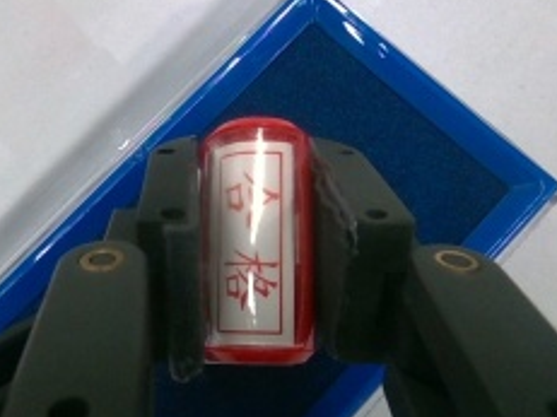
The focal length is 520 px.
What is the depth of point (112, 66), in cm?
15.3
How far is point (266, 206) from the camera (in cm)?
10.1
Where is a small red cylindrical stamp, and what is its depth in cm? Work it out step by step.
Position in the image: (254, 153)
Endpoints: (256, 119), (256, 362)
Size in the image = 362 - 119 = 243 px
Physical size ≈ 4.8 cm
Depth = focal length * physical size / size in the image = 520 * 4.8 / 243 = 10.3 cm
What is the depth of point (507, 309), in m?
0.069
